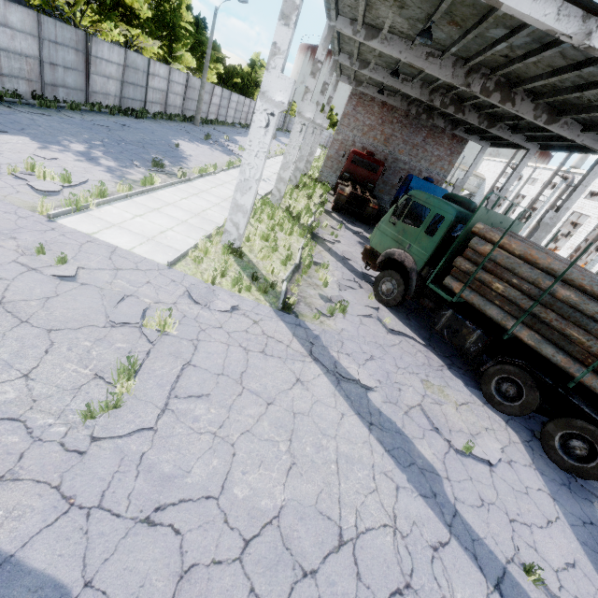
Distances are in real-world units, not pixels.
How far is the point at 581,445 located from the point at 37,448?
9.55m

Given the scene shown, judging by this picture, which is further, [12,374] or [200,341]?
[200,341]

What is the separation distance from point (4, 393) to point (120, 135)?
16.8 metres

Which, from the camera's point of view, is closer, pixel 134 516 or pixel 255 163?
pixel 134 516

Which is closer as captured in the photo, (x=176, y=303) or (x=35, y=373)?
(x=35, y=373)

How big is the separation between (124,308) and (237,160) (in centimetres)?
1759

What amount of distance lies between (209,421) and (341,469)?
85.7 inches

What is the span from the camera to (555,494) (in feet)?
19.4

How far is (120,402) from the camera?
13.5 feet

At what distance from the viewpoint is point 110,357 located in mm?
4816

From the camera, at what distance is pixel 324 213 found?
18.4m

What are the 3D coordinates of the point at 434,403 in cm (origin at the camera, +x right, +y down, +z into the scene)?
(314, 241, 691)

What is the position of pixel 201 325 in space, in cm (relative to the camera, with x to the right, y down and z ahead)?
(-202, 55, 620)

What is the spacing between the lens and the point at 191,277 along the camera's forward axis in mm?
7512

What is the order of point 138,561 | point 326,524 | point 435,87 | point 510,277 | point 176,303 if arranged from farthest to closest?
point 435,87 → point 510,277 → point 176,303 → point 326,524 → point 138,561

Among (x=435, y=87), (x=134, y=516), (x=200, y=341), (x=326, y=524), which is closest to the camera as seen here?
(x=134, y=516)

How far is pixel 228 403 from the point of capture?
194 inches

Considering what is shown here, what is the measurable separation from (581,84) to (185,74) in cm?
2906

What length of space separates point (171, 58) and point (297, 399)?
122 ft

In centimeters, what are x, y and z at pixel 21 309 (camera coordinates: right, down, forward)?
(-458, 18, 495)

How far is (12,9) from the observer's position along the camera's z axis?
42.4ft

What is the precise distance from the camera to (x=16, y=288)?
5262 millimetres

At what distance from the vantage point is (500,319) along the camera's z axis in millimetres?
7254
